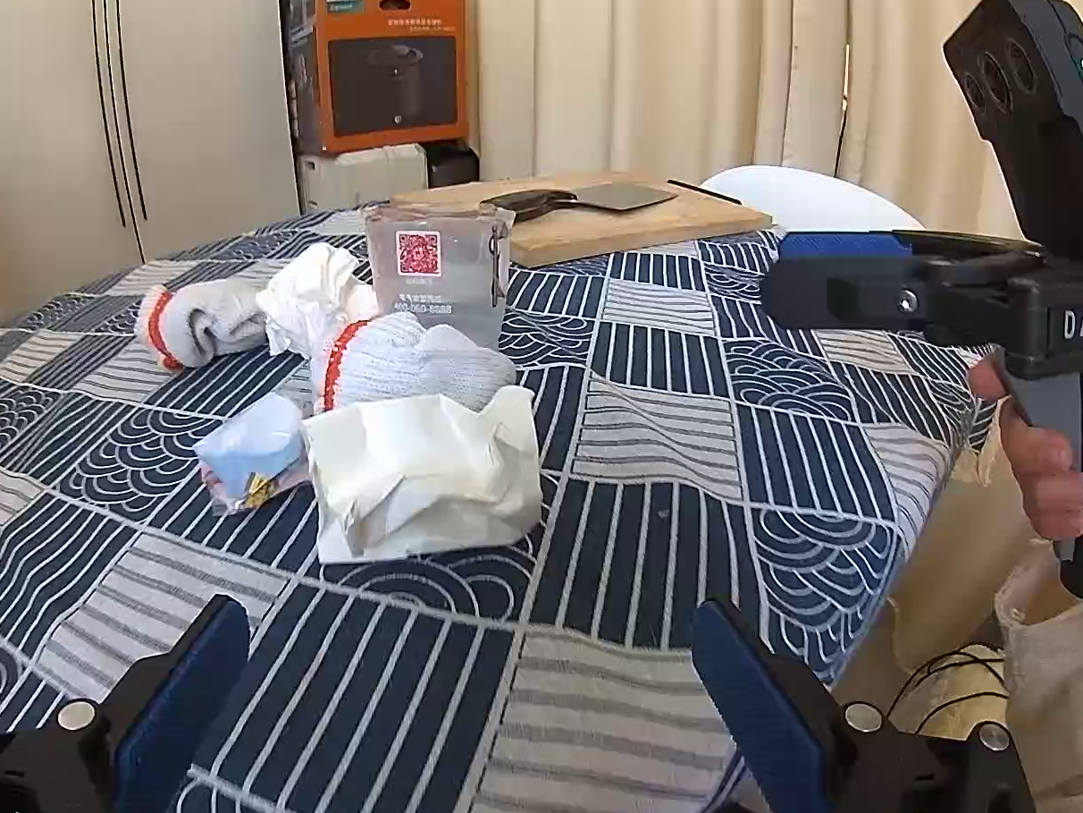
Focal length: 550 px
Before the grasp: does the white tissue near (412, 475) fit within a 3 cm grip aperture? No.
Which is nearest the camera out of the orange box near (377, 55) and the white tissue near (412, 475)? The white tissue.
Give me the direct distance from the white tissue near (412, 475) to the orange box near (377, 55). 1.426 m.
